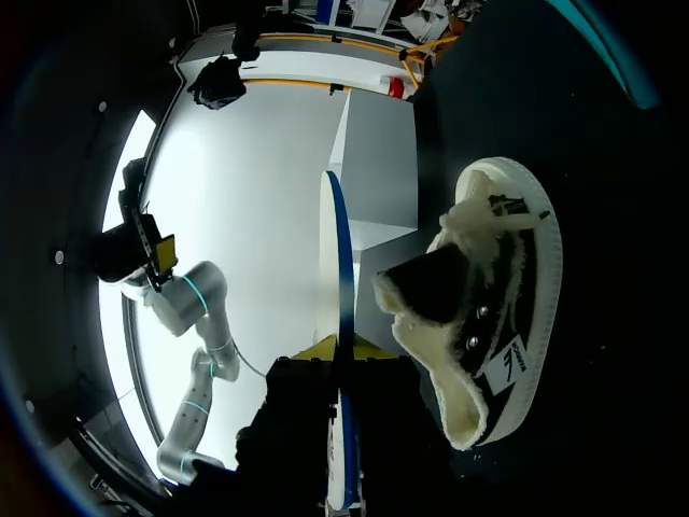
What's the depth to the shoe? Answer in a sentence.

The shoe sits 11.3cm from the camera.

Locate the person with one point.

I don't see a person.

